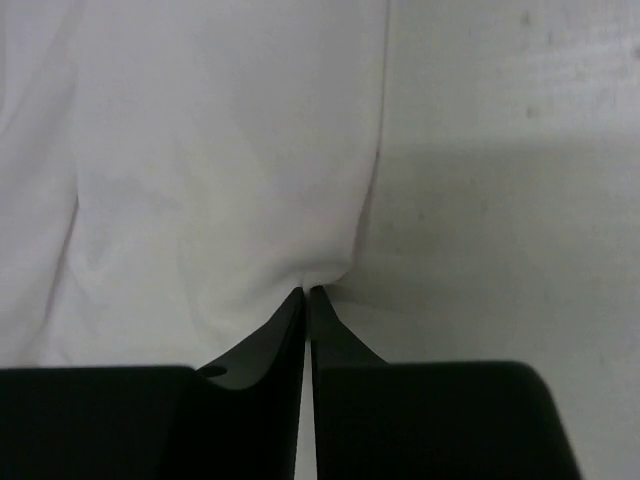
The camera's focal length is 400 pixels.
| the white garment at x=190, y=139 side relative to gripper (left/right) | Left |
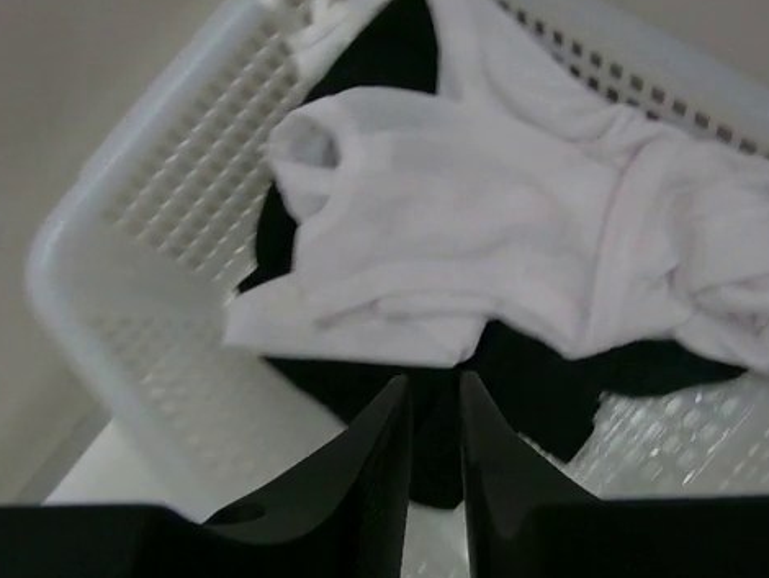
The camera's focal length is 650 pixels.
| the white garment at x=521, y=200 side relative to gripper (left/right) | Right |
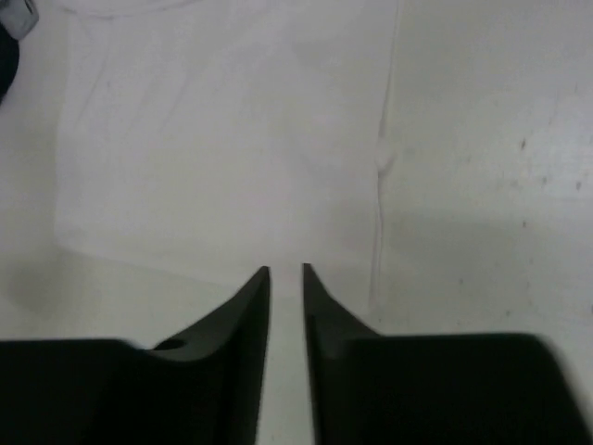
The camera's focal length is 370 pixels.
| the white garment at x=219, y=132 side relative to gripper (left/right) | Left |
